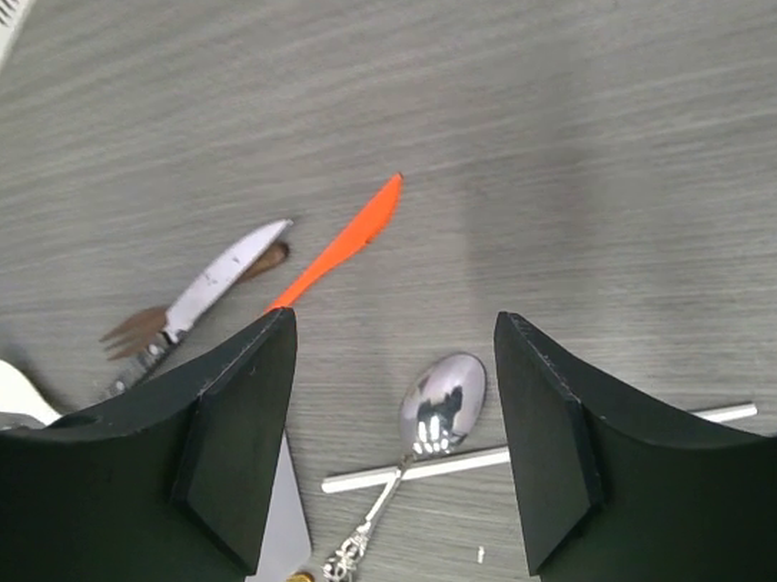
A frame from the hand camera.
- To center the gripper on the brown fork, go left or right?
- left
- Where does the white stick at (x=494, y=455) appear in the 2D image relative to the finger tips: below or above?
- below
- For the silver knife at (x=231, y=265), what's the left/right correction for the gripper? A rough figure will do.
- 9 cm left
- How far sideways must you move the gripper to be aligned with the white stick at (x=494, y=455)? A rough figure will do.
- 5 cm right
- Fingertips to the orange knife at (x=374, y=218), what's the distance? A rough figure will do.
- 13 cm
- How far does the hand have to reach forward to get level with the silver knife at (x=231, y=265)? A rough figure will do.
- 11 cm
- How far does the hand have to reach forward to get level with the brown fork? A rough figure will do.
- 11 cm
